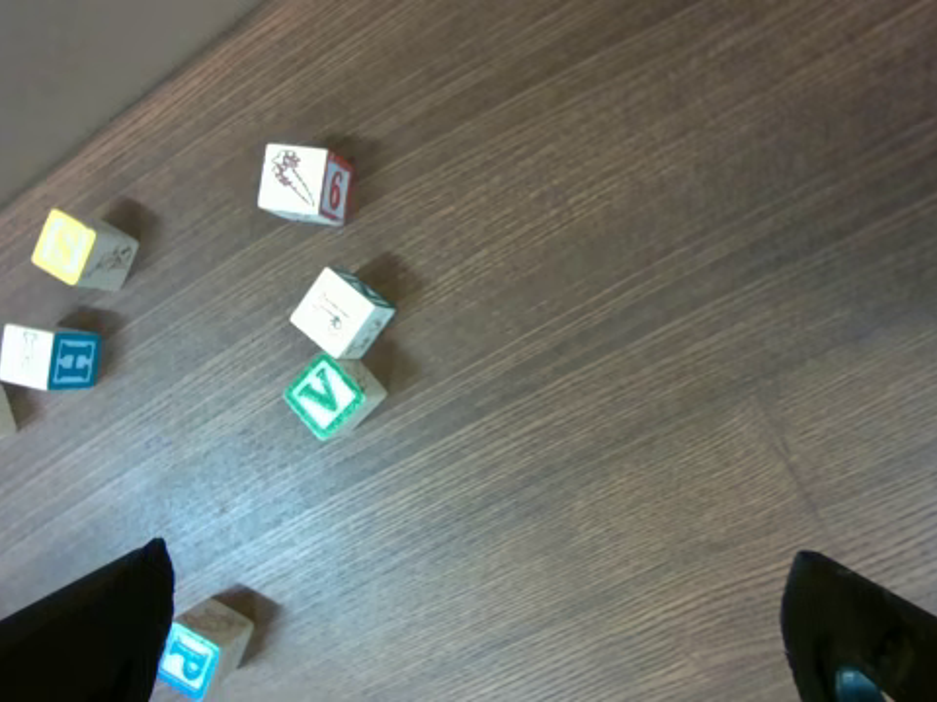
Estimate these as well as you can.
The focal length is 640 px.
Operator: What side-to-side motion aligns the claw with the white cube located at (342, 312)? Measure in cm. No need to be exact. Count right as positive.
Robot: -6
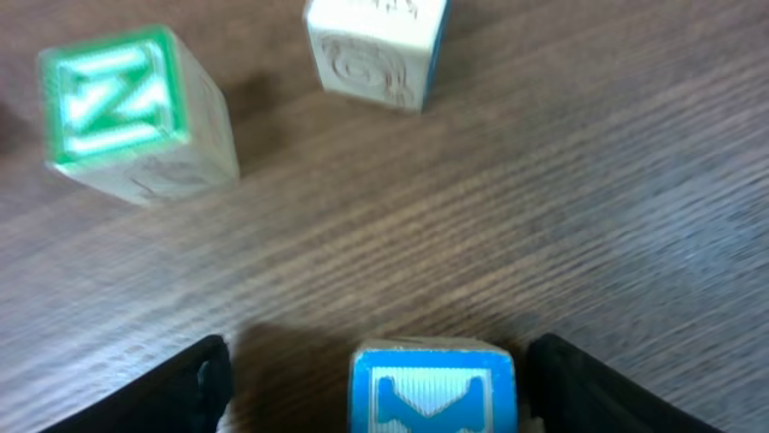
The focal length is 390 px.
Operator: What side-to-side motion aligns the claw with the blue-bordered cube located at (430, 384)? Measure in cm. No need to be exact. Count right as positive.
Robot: +1
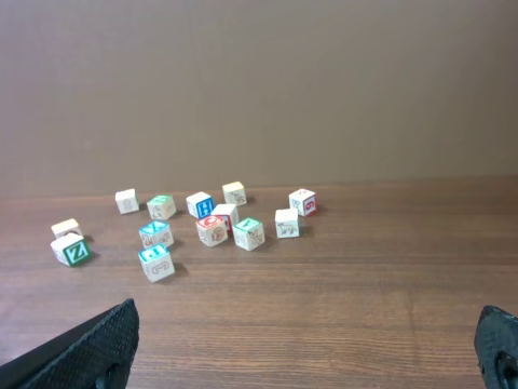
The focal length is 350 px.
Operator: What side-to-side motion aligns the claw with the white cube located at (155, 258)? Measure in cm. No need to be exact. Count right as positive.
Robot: -18
